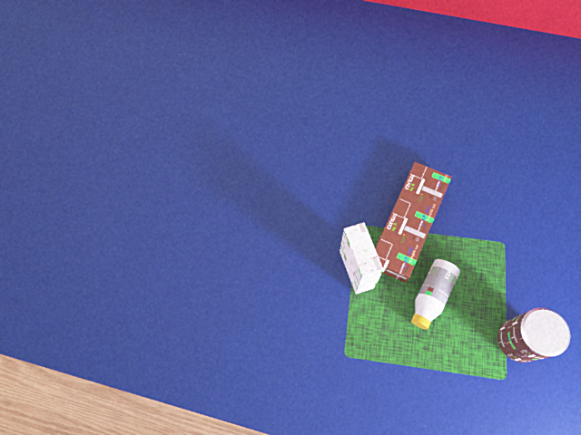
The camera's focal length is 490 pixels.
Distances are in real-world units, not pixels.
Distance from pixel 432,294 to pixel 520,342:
152 mm
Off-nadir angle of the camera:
22°
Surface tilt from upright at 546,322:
90°
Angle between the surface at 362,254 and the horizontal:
0°
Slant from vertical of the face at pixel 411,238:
90°
